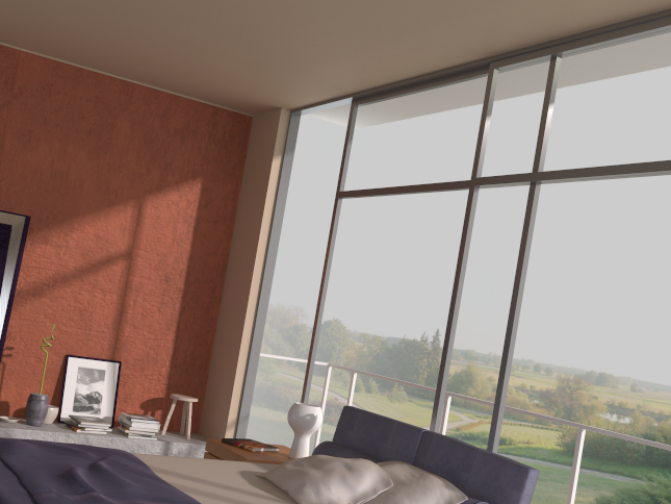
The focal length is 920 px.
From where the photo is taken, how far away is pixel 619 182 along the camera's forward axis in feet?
78.3

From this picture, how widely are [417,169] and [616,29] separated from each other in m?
20.1

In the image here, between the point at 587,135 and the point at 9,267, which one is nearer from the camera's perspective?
the point at 9,267

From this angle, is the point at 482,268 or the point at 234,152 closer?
the point at 234,152

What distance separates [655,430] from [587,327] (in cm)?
310

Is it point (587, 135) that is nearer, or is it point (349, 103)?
point (349, 103)

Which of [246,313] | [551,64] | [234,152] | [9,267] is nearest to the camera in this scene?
[551,64]

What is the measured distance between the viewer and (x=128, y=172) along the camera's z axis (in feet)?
25.7

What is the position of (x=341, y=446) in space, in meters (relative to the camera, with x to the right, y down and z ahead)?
(0.03, 1.09, 5.15)

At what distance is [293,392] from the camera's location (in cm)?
2472

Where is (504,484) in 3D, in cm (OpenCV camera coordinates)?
(77, 106, 414)

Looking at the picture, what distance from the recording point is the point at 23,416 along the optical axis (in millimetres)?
7413

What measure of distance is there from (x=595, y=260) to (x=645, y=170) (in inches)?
792

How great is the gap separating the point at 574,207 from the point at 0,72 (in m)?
18.9

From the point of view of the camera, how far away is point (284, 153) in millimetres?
7859

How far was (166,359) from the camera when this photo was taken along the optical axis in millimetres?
7994

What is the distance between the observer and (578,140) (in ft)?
79.3

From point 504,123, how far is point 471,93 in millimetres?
18588

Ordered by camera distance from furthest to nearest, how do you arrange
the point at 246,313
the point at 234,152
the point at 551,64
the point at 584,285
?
the point at 584,285 → the point at 234,152 → the point at 246,313 → the point at 551,64

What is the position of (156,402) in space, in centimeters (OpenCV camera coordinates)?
(-155, 130, 795)

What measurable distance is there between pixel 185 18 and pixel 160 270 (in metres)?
2.70

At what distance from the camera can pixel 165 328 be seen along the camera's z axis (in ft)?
26.2

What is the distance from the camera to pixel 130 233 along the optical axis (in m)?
7.83
